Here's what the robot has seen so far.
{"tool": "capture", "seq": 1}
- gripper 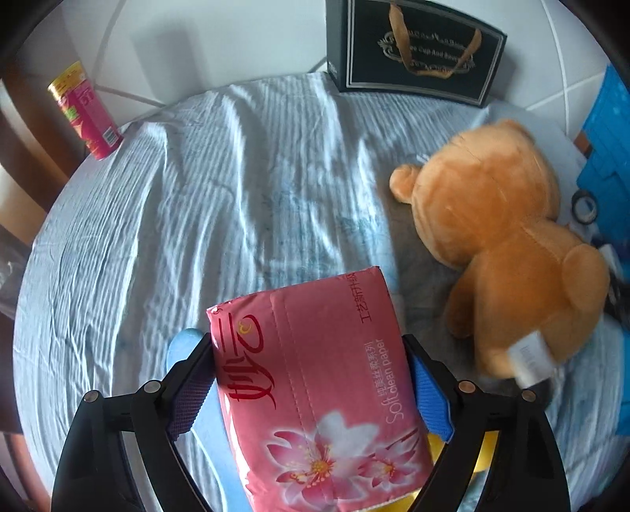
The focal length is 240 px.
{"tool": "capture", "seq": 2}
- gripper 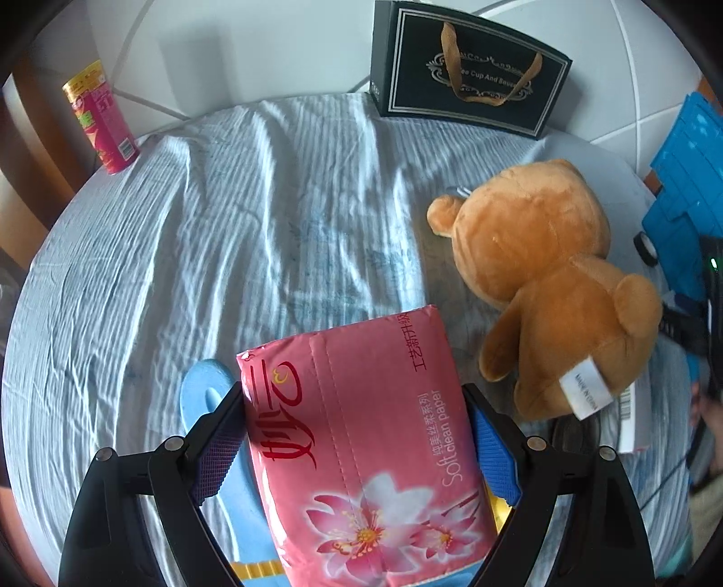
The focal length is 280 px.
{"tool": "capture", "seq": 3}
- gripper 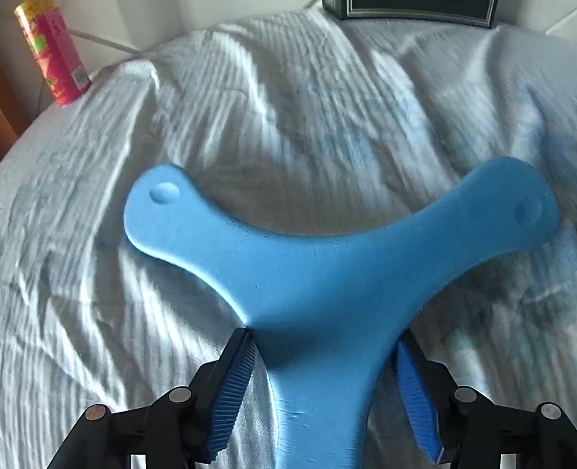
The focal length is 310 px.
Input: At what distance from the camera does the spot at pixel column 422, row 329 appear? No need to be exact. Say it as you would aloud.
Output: one hundred nineteen millimetres
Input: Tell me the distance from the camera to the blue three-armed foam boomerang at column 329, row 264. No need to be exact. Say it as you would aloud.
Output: one hundred nineteen millimetres
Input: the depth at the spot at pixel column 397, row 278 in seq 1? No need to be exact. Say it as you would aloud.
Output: one hundred seventy-three millimetres
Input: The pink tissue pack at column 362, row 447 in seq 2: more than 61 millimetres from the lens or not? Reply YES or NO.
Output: YES
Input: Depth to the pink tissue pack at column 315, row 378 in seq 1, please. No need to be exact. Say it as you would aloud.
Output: ninety millimetres
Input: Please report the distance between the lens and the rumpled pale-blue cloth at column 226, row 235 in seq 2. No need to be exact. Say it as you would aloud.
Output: two hundred twenty-three millimetres
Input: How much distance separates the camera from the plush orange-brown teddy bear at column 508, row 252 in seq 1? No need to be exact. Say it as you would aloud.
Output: one hundred five millimetres
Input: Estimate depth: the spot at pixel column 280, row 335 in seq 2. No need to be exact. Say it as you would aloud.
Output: one hundred eighty-seven millimetres
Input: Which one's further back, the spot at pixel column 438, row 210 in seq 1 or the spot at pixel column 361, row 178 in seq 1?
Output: the spot at pixel column 361, row 178 in seq 1
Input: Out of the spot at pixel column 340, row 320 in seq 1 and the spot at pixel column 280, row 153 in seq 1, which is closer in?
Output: the spot at pixel column 340, row 320 in seq 1
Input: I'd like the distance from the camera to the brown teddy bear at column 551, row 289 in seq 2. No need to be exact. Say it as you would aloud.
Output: one hundred twenty-four millimetres
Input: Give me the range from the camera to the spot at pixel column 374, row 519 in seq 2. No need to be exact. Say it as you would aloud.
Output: seventy-seven millimetres
